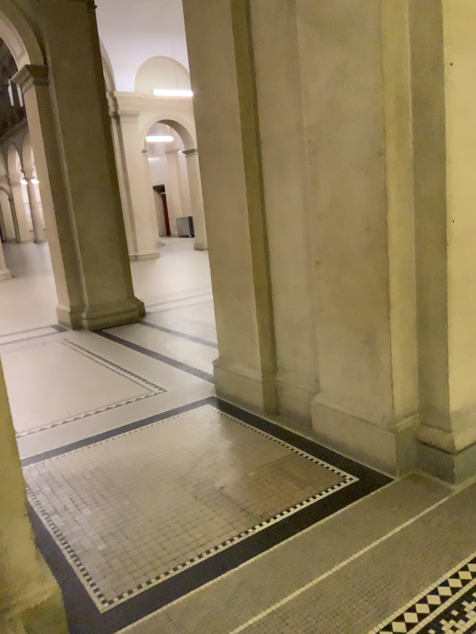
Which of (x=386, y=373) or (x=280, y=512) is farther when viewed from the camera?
(x=386, y=373)

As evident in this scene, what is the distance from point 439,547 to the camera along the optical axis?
209 cm

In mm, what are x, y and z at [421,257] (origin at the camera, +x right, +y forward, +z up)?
(887, 2539, 252)

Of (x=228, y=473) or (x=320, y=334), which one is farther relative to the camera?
(x=320, y=334)

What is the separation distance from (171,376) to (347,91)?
9.20 feet

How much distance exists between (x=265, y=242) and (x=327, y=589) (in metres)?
2.08

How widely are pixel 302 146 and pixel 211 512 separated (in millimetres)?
1934

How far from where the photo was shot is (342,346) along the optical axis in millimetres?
2879

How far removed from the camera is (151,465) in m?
2.98

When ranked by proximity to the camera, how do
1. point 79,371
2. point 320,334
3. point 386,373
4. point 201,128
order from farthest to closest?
point 79,371 > point 201,128 > point 320,334 > point 386,373

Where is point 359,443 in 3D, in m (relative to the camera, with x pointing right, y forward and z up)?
(0.66, 2.84, -0.72)

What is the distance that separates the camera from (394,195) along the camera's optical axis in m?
2.48

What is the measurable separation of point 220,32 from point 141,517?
9.34 ft

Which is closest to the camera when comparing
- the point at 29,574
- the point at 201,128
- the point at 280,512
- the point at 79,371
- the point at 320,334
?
the point at 29,574

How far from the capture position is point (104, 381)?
4562mm

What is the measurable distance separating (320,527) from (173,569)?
0.65m

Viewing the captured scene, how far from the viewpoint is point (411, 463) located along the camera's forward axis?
2674 mm

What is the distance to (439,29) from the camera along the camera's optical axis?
7.68 ft

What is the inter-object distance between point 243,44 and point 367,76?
1.11 m

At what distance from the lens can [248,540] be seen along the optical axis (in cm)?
225

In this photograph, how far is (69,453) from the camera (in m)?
3.26

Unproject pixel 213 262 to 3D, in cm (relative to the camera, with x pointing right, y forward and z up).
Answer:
(-17, 372, 34)
